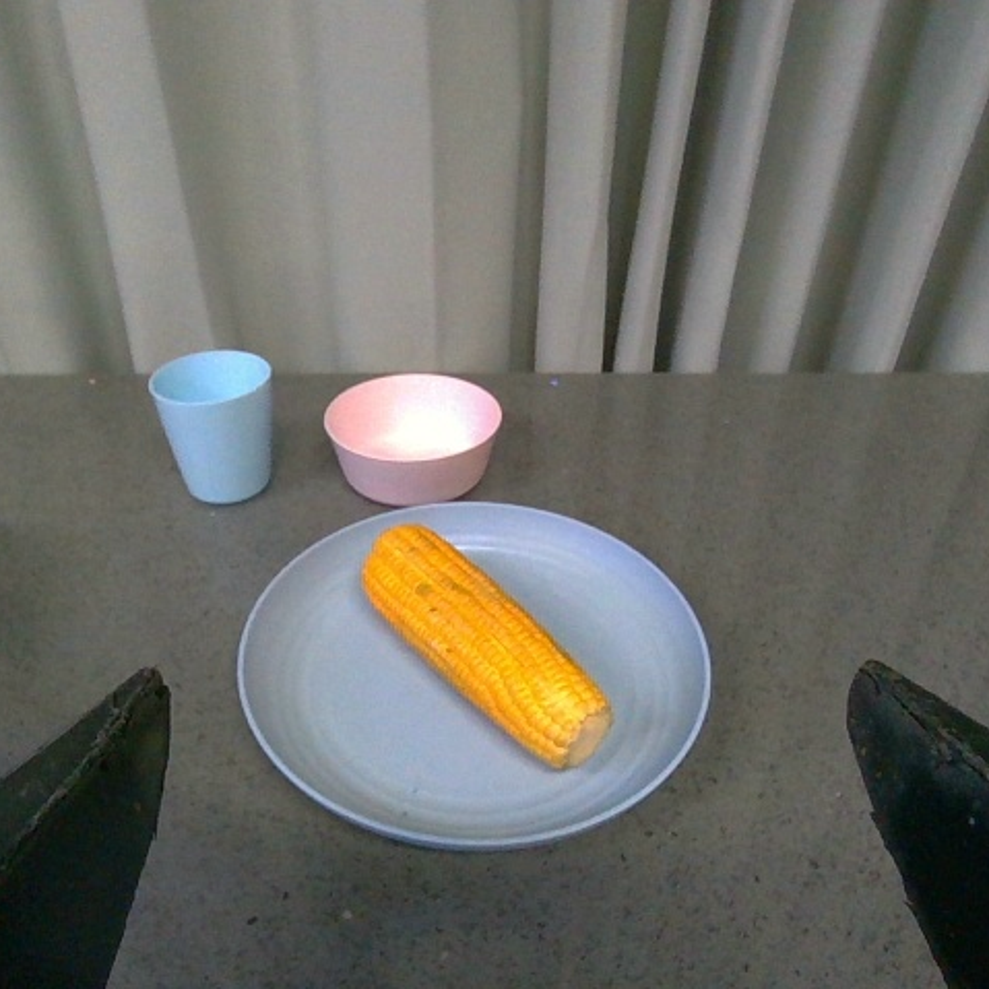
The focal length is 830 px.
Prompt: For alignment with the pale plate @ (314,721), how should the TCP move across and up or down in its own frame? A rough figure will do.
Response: Left: 7 centimetres / down: 21 centimetres

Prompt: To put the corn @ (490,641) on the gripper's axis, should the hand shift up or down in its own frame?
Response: Down

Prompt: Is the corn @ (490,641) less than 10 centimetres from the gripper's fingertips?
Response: No

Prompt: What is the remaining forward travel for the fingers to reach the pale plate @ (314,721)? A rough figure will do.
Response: Roughly 20 centimetres

